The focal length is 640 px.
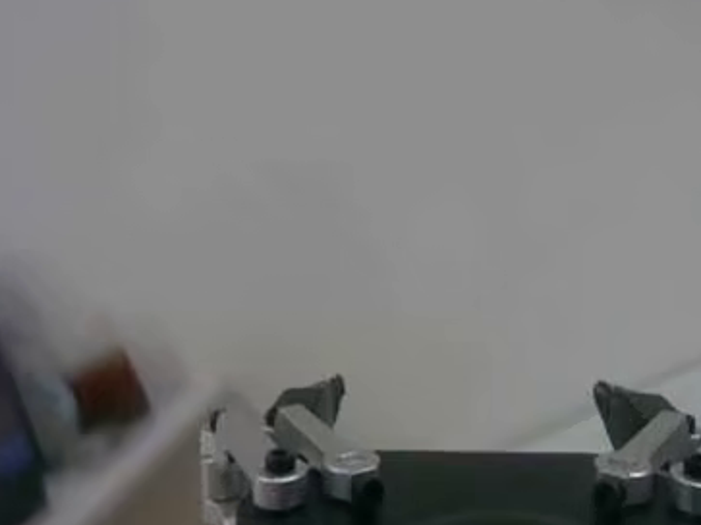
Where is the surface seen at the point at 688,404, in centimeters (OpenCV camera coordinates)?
(28.5, 12.1, 50.6)

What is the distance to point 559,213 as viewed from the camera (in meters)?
0.567

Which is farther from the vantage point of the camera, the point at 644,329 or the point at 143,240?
the point at 143,240

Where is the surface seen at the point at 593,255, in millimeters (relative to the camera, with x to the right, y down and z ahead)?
(226, -6, 567)

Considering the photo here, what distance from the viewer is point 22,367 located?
760 millimetres

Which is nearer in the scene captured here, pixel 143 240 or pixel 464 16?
pixel 464 16

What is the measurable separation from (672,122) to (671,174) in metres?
0.046

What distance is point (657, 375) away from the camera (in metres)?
0.574

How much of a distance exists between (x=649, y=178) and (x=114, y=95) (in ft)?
1.701

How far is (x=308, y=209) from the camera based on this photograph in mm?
634

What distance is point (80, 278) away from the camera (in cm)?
72.0

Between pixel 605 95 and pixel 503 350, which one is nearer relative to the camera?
pixel 605 95

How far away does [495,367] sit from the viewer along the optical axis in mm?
617

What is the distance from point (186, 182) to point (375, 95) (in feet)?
0.696

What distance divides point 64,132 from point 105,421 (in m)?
0.295

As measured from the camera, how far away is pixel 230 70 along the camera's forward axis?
24.50 inches

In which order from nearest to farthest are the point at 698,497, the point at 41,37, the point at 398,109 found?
1. the point at 698,497
2. the point at 398,109
3. the point at 41,37

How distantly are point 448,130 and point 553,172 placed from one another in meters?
0.103

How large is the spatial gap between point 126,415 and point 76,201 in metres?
0.227

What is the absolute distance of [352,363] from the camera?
25.91 inches

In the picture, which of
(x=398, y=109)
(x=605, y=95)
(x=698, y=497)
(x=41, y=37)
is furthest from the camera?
(x=41, y=37)

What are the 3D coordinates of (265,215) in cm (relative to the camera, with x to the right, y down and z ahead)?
(-8.1, -4.7, 64.7)

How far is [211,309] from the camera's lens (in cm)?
68.7
